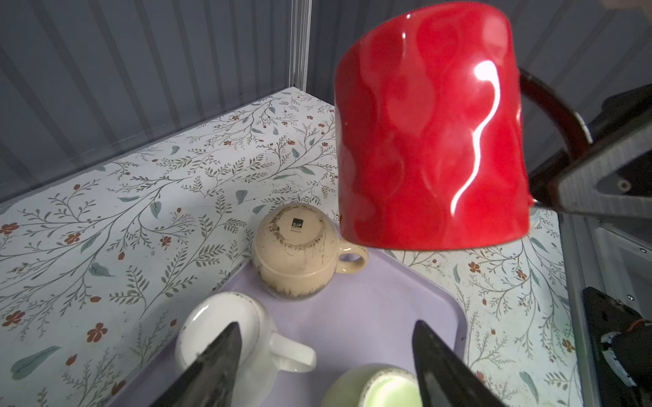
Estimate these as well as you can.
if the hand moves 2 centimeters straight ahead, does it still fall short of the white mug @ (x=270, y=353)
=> yep
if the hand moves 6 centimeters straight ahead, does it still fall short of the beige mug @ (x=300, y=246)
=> yep
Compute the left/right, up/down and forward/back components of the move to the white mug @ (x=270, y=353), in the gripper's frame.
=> left 4.0 centimeters; down 8.1 centimeters; forward 4.4 centimeters
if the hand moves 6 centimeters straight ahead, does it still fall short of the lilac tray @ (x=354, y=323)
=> yep
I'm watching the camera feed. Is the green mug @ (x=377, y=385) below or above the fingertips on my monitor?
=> below
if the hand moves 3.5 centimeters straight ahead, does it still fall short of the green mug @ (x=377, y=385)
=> nope
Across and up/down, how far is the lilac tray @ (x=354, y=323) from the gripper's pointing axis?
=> right 3.6 centimeters; down 15.4 centimeters
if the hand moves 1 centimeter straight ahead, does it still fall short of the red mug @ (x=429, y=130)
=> yep
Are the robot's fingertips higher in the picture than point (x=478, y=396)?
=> yep
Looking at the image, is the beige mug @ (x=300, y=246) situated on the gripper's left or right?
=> left
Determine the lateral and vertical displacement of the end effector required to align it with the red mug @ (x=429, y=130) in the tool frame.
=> right 3.8 centimeters; up 7.3 centimeters
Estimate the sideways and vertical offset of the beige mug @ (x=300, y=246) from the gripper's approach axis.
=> left 2.4 centimeters; down 4.9 centimeters
